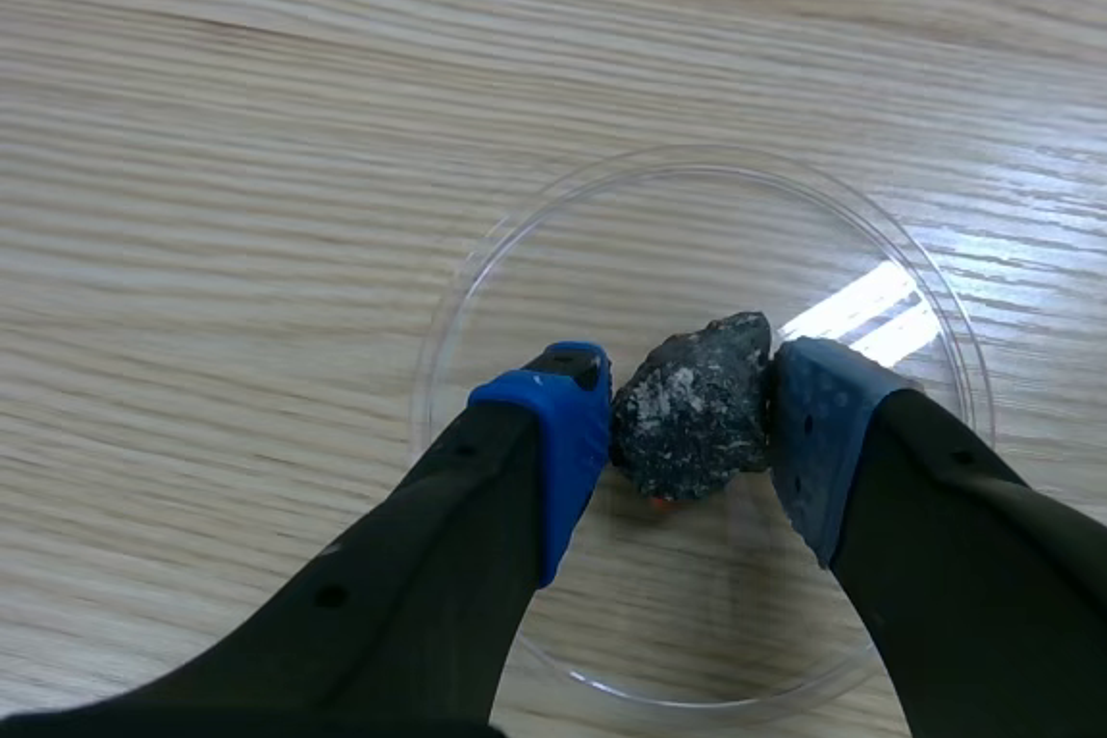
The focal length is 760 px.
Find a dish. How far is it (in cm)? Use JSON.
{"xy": [674, 236], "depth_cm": 13.8}
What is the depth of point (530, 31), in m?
0.147
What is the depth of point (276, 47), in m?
0.148
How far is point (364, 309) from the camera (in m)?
0.137
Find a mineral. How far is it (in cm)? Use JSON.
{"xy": [694, 403], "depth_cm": 13.1}
